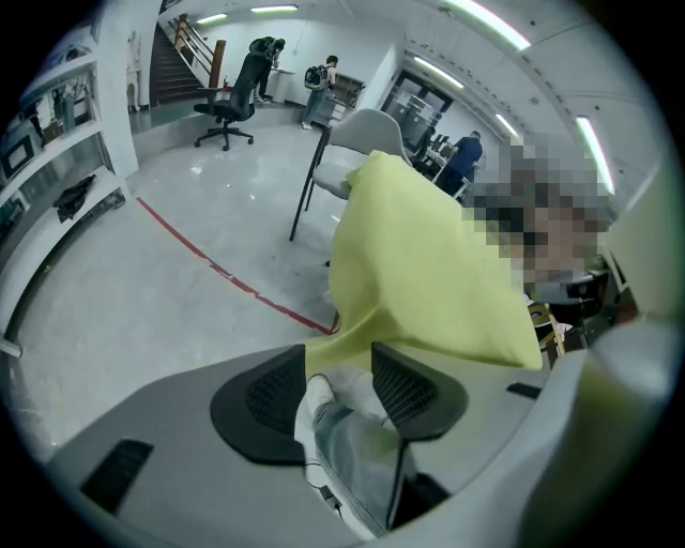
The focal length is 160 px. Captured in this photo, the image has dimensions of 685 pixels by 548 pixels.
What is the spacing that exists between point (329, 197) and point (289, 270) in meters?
0.86

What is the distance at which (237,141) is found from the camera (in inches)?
55.69

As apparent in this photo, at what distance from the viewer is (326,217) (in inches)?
47.67

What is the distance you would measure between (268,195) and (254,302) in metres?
0.84

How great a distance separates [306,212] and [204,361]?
1.09 meters

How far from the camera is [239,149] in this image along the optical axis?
1.34 metres

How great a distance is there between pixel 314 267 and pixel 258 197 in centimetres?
70.0

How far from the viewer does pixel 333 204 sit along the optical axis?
1338mm

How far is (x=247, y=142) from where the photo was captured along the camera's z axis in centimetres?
147.4

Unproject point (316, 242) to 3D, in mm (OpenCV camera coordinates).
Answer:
(-149, -167, 1033)

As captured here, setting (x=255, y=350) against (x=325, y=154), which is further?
(x=325, y=154)

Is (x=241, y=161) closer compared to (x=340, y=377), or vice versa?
(x=340, y=377)

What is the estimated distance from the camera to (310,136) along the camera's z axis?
230.4 centimetres

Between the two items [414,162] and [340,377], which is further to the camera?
[414,162]

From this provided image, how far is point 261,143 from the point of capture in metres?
1.56

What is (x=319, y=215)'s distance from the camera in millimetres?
1191

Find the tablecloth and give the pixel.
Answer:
[419,257]

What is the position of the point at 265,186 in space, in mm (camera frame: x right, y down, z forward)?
(-591, -657, 1156)
